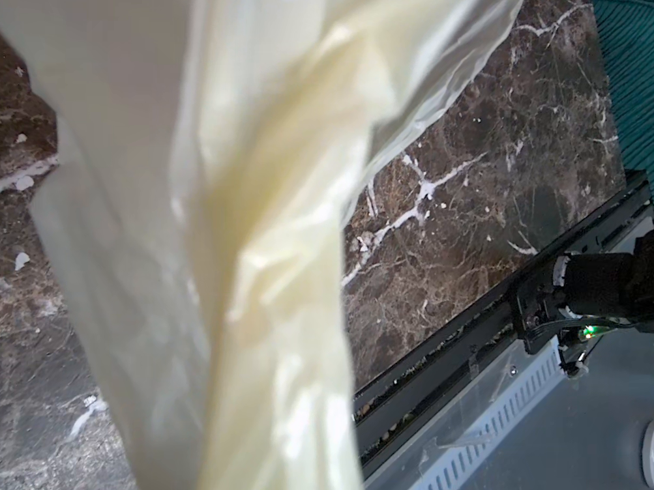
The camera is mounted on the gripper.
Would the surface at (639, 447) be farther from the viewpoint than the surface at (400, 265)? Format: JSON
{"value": true}
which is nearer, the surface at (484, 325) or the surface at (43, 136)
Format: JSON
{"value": "surface at (43, 136)"}
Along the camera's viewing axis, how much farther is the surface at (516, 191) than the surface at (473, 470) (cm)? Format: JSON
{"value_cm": 7.7}
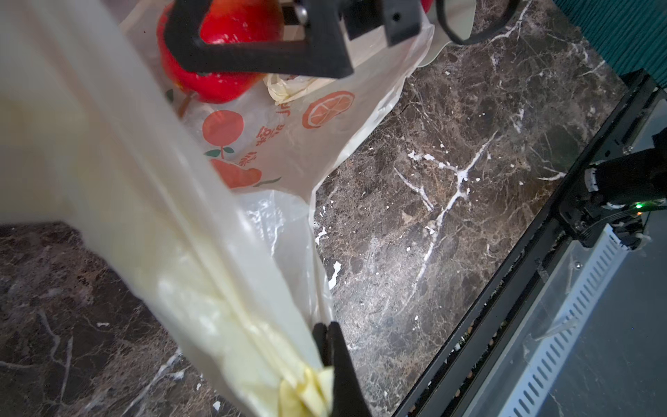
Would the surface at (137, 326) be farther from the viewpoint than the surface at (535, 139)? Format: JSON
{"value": false}
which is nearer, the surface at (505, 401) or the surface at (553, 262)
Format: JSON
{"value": "surface at (505, 401)"}
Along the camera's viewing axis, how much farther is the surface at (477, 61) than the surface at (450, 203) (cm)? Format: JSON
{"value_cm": 6.3}
